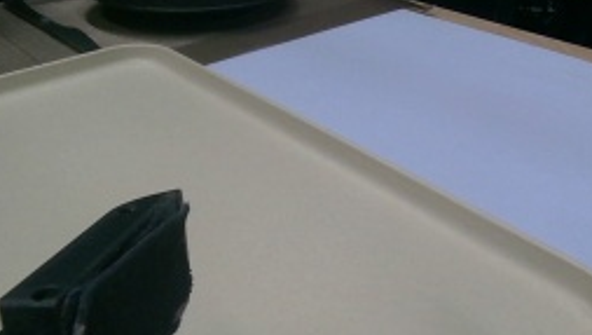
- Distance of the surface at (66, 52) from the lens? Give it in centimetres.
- Estimated at 43.8 cm.
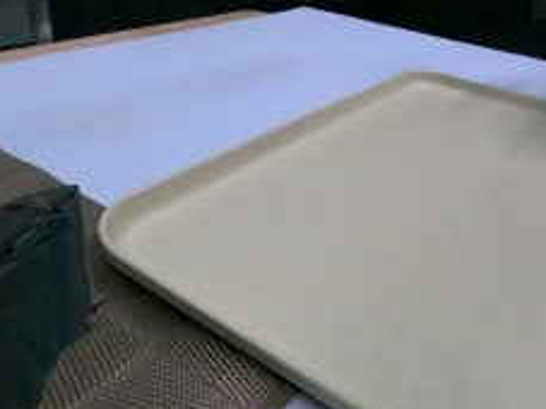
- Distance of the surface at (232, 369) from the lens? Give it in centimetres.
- Estimated at 18.5 cm.
